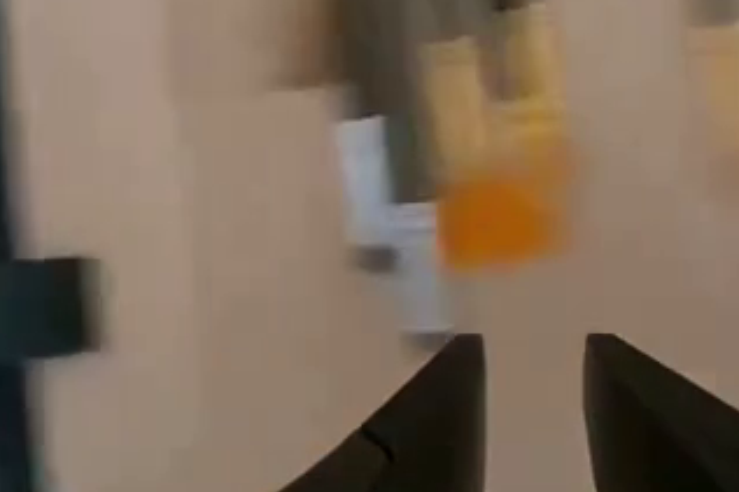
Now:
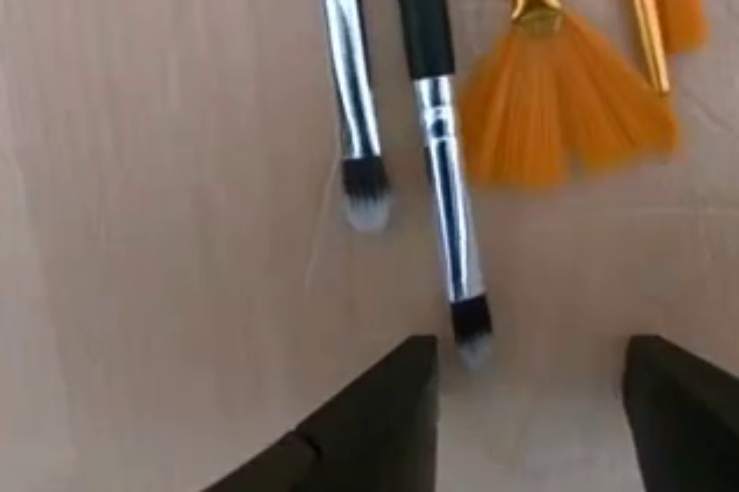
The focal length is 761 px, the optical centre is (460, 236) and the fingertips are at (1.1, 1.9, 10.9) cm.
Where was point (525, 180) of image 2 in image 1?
[474, 259]
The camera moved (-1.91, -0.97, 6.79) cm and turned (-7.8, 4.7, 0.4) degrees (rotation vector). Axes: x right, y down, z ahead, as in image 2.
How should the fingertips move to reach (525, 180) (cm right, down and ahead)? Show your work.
Match in image 1: (474, 259)
Lens distortion: small
Without the rotation = (474, 259) rotated by (7.8, -4.7, -0.4) degrees = (411, 155)
Shift in x = 411 - 525 = -114 px
Pixels from centre = 411 - 460 = -49 px
Depth = (focal length * move right - pixels from centre * move ahead) / shift = (761 * (-1.91) - (-49) * 6.79) / (-114) = (-1453.51 - (-332.71)) / (-114) = -1120.8 / (-114) = 9.8 cm
Right of the camera = (x - centre x) * depth / focal length = (525 - 460) * 9.8 / 761 = 0.8 cm
Down from the camera = (y - centre y) * depth / focal length = (180 - 236) * 9.8 / 761 = -0.7 cm
Offset = (right, down, depth) - fingertips = (0.8, -0.7, 9.8) - (1.1, 1.9, 10.9) = (-0.3, -2.6, -1.1) cm
Between the fingers? no
